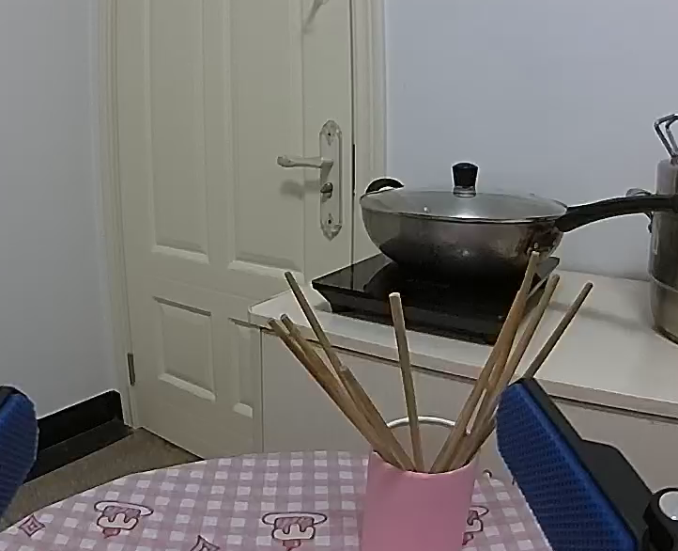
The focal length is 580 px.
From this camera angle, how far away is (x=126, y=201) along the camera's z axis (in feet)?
5.531

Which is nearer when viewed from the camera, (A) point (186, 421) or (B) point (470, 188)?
(B) point (470, 188)

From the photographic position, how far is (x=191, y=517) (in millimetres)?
469

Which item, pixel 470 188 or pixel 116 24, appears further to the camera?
pixel 116 24

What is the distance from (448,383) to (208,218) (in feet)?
3.315

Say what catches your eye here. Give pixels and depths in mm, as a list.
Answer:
- pink cup (418, 518): 383 mm

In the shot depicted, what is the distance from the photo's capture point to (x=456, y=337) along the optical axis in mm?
725

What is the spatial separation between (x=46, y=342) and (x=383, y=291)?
4.328 feet

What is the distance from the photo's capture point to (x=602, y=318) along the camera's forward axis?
0.787 metres

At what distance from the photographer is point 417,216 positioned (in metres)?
0.768

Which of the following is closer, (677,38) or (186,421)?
(677,38)

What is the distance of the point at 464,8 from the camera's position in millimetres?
1028

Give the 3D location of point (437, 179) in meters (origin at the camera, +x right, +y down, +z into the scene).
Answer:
(0.198, -0.190, 1.145)

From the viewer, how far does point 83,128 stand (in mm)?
1639

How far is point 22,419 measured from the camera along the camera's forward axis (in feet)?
0.326

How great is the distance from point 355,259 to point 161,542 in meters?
0.908

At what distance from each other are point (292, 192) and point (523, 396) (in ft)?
4.148

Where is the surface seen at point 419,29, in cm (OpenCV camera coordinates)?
(17.1, -48.7, 108.8)
